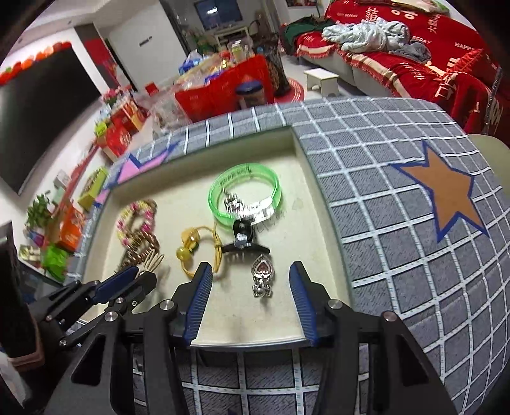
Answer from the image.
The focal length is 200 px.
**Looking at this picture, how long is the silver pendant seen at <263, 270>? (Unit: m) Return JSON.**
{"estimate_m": 0.035}

